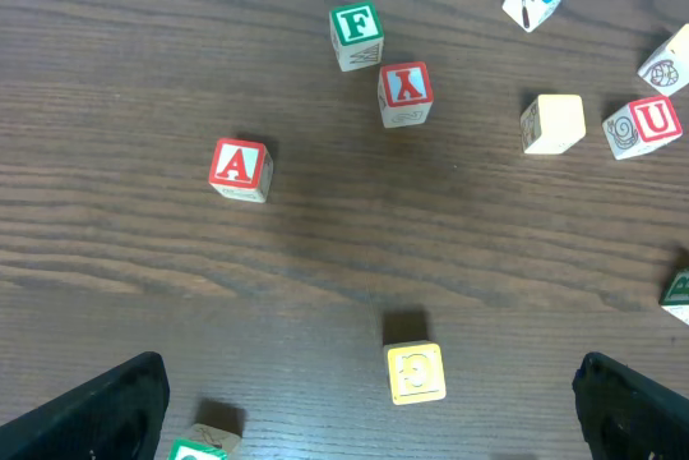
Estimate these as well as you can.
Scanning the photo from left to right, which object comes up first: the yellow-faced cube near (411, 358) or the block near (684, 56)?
The yellow-faced cube.
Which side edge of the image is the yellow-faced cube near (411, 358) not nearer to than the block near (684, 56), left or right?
Right.
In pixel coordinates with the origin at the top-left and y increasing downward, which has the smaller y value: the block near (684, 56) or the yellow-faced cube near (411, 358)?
The block.
